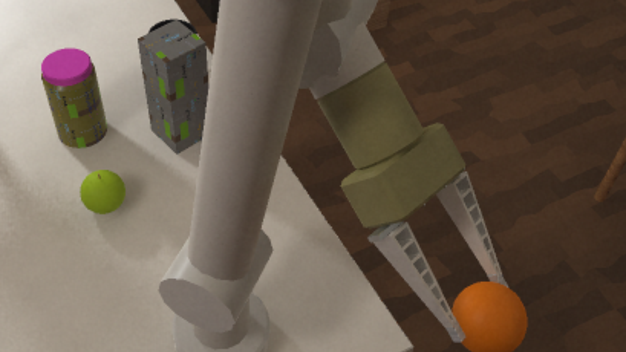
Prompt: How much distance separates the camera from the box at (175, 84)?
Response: 41.6 inches

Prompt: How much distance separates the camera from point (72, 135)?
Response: 44.5 inches

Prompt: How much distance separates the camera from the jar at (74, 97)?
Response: 42.1 inches

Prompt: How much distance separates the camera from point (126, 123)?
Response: 47.4 inches

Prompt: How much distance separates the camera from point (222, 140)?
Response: 23.9 inches

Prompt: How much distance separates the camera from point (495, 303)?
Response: 26.6 inches

